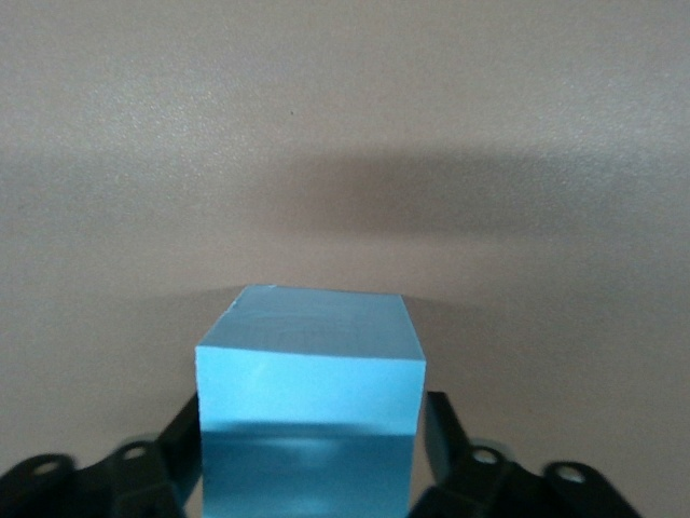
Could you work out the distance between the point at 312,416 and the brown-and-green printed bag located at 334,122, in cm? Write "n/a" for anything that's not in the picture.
n/a

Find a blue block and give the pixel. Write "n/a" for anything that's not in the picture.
309,406

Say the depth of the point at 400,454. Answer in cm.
11.3

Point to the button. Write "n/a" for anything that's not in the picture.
n/a

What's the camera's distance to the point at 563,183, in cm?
15.7

